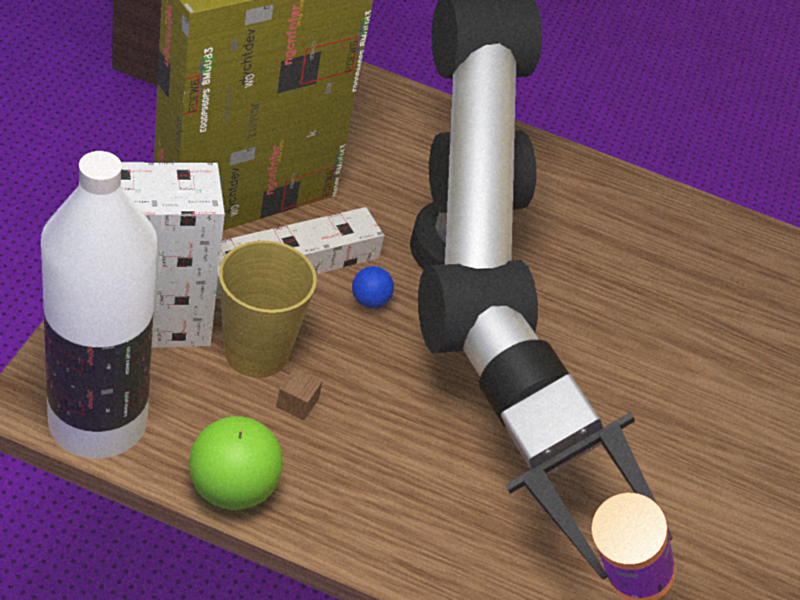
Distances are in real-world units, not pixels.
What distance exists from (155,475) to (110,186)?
30.9 centimetres

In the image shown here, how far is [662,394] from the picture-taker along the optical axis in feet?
4.333

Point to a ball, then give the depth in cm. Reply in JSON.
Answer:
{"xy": [373, 287], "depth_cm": 129.8}

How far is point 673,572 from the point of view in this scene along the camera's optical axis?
1.039 metres

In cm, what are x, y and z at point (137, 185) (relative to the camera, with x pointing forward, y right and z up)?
(113.2, -22.8, 9.9)

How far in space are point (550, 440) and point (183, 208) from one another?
14.56 inches

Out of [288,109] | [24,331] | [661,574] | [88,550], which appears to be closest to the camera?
[661,574]

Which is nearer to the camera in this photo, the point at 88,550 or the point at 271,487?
the point at 271,487

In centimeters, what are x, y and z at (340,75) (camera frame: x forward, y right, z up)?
(129.3, -5.9, 22.3)

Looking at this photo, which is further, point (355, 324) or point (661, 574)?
point (355, 324)

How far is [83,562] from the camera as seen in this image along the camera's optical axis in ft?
6.227

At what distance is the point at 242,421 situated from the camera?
1121 mm

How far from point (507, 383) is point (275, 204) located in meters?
0.398

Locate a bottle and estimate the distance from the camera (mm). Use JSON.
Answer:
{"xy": [98, 313], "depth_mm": 1010}

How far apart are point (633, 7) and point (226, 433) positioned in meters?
2.290

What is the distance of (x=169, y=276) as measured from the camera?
1.175 metres

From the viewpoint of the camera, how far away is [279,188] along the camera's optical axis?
1367 mm

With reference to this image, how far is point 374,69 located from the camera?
1.593 metres

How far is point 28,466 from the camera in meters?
1.989
